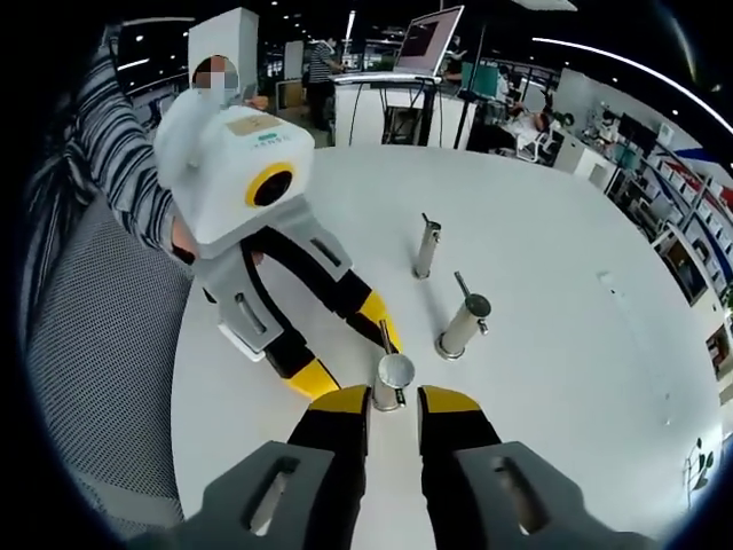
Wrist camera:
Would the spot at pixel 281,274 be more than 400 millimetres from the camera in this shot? Nope.
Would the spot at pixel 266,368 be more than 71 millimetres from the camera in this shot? Yep.
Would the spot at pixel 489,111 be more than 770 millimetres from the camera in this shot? Yep.
